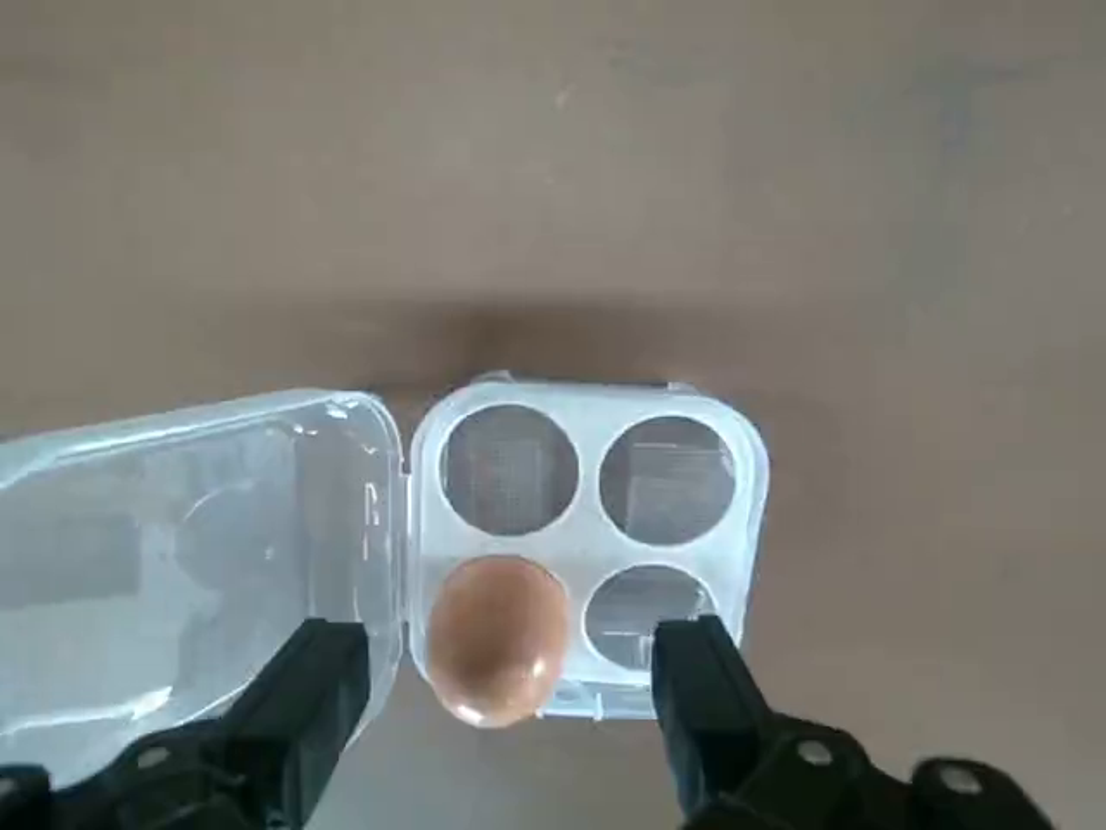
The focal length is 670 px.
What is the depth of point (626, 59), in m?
0.197
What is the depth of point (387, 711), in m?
0.248
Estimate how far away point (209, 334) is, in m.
0.214
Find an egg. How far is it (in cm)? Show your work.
Pixel: (496, 638)
Opposite edges: (497, 555), (497, 727)
Apparent span = 727 − 555 = 172 px
Actual span ≈ 4.7 cm
Distance = focal length × actual span / apparent span = 670 × 4.7 / 172 = 18.3 cm
